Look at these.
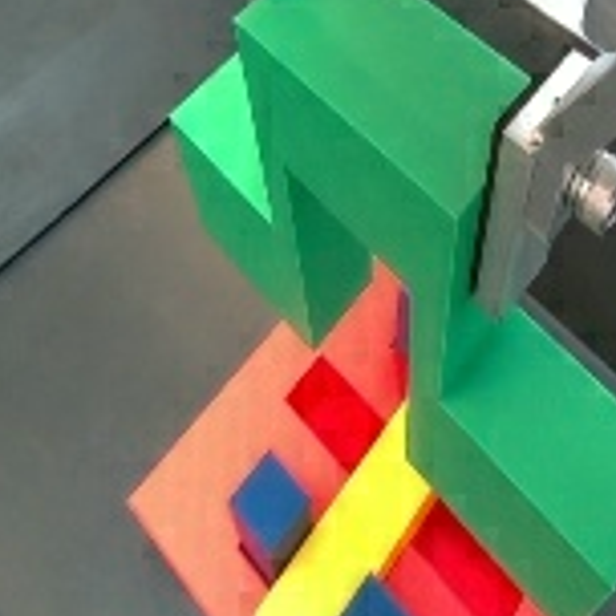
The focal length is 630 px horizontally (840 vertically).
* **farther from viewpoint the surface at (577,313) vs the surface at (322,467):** the surface at (577,313)
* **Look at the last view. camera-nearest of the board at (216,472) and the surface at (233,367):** the board at (216,472)
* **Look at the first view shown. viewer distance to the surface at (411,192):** 12.0 cm
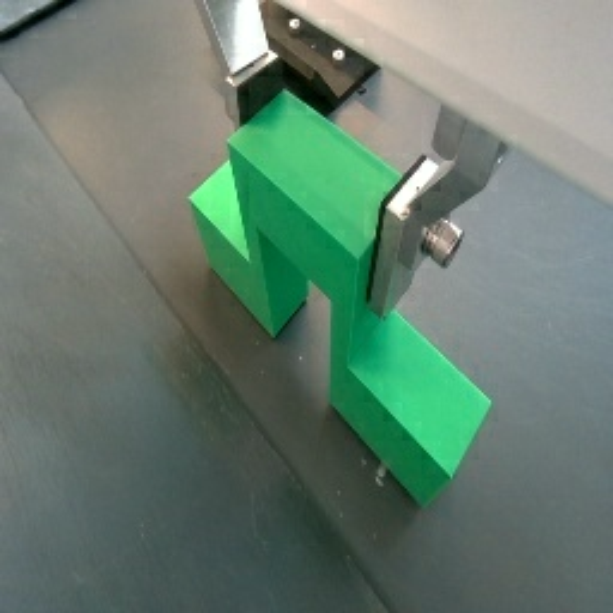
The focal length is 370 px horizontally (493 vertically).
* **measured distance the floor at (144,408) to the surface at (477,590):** 16.0 cm
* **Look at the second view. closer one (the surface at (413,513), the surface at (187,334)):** the surface at (413,513)
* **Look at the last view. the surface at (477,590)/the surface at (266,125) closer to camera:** the surface at (266,125)
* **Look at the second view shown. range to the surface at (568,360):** 20.8 cm
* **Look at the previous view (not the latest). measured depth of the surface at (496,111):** 12.2 cm
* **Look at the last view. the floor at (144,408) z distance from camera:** 15.8 cm
